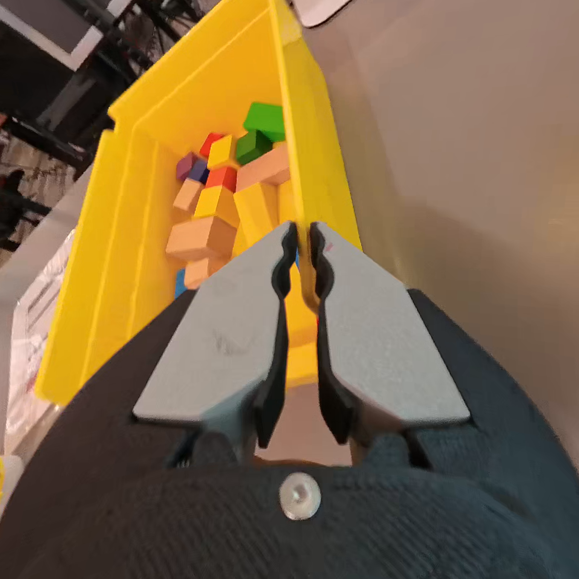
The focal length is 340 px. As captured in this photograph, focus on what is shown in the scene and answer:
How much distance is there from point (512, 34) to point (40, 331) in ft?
2.133

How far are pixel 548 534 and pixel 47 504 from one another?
0.242 ft

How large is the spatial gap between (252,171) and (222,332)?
0.778 feet

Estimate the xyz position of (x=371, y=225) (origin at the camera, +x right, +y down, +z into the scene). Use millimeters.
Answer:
(59, -47, 238)

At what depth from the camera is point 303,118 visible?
18.2 centimetres

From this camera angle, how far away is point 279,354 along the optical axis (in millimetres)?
78

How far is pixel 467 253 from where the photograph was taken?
0.634 feet

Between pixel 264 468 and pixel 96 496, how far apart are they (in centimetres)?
2.6

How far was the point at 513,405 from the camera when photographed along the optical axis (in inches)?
2.63

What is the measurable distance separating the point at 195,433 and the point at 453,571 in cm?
4.3

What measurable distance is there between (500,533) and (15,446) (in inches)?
22.41

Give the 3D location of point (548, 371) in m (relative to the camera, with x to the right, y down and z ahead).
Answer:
(0.121, 0.037, 0.159)

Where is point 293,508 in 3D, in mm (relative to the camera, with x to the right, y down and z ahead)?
(1, 32, 55)

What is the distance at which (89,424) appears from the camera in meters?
0.067

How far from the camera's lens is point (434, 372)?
73mm

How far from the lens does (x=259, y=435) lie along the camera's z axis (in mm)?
80

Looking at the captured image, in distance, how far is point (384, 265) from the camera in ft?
0.735

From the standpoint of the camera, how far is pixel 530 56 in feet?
0.654
